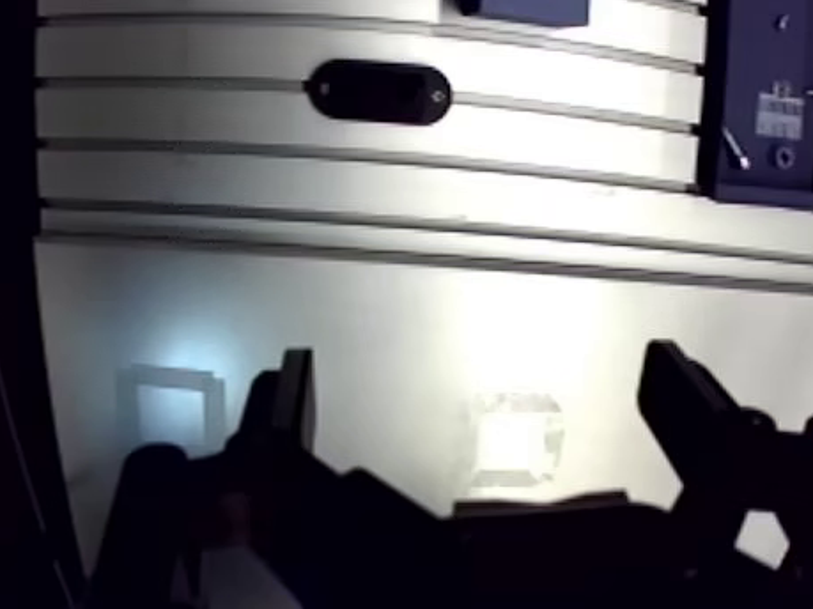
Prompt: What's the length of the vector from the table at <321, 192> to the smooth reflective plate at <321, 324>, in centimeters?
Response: 10.6

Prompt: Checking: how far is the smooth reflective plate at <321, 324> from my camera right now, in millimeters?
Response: 541

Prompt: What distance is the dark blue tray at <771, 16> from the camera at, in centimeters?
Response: 45.8

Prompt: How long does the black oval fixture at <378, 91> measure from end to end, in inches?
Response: 4.3

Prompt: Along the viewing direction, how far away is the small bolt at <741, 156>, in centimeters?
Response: 48.4

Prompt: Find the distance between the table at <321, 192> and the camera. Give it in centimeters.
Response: 51.7

